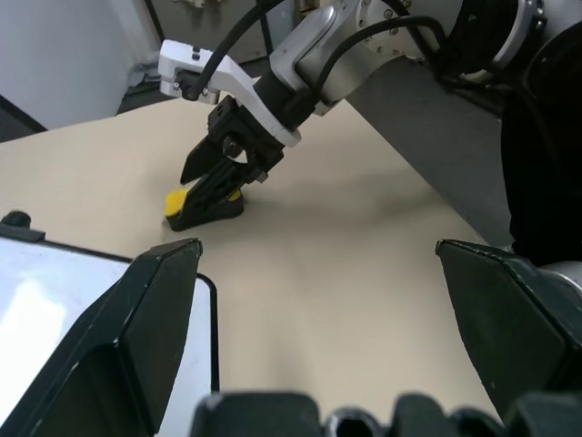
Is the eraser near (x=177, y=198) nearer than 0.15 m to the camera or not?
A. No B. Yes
A
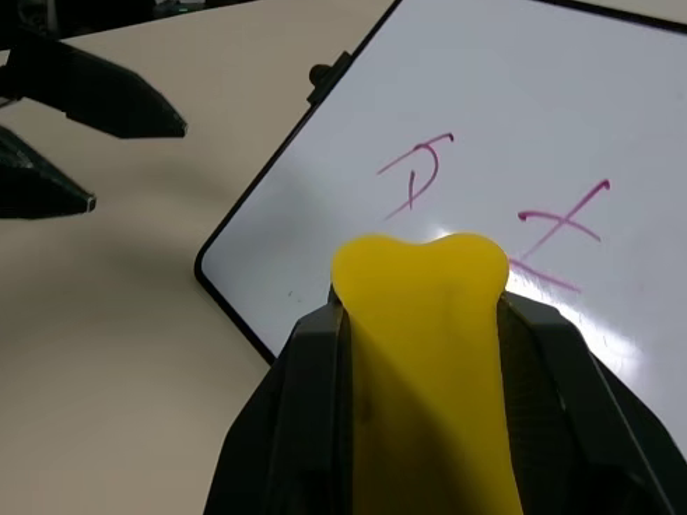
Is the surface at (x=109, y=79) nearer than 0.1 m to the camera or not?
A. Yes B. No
B
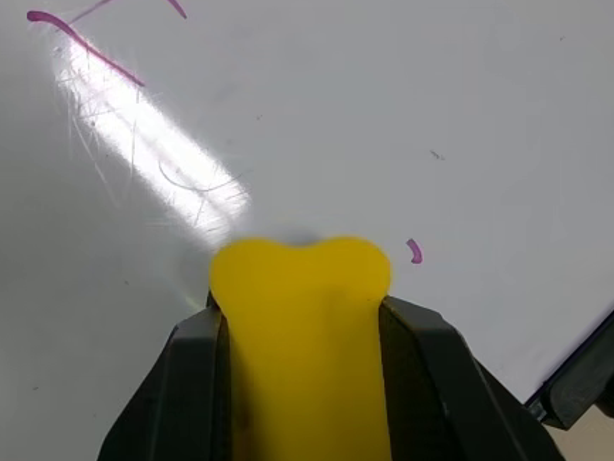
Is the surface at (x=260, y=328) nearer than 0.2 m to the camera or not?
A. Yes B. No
A
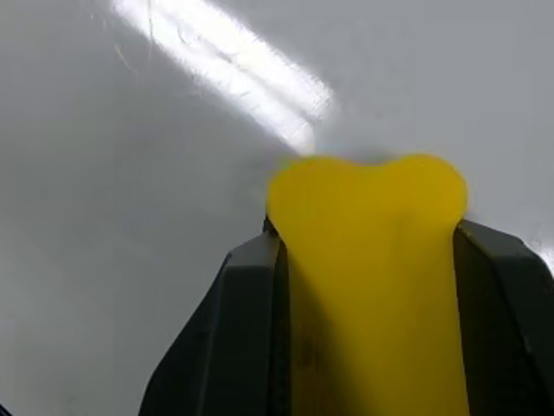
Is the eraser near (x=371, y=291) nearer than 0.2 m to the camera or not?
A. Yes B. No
A
